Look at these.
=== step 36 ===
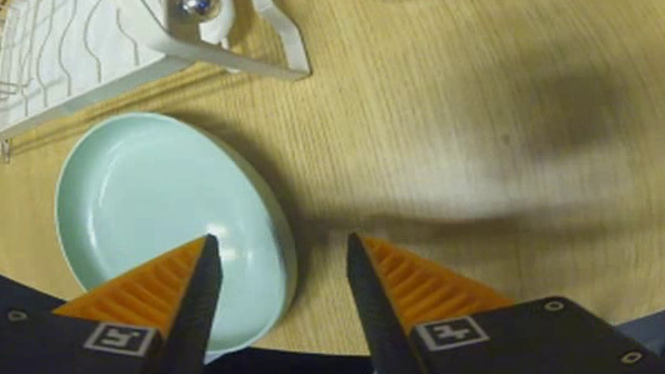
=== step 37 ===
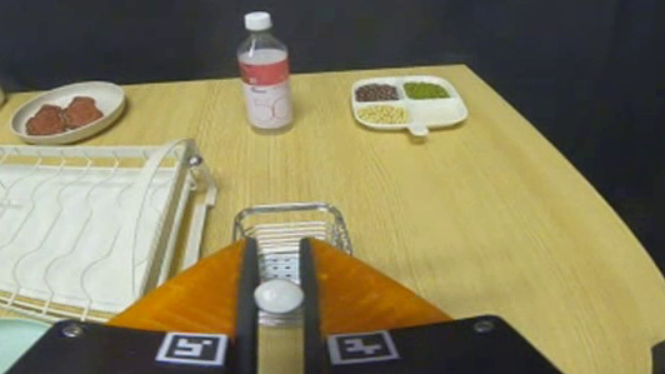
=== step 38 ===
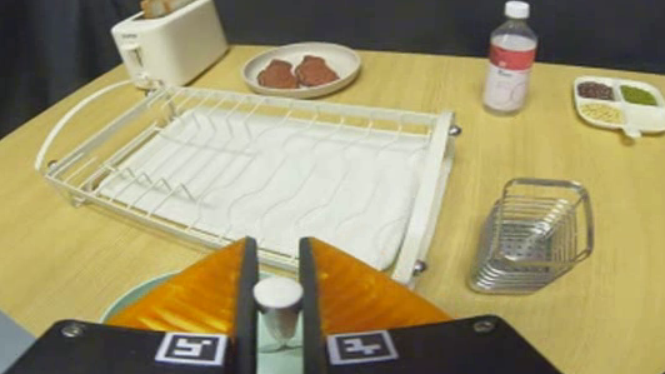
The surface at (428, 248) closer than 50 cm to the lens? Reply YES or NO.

YES

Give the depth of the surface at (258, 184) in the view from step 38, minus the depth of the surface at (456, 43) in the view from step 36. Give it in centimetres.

26.9

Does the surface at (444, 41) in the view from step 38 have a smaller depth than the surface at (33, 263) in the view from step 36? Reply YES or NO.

NO

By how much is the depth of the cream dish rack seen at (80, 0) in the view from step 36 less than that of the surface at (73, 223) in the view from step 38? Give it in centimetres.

10.0

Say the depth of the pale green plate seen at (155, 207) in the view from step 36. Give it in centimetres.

22.8

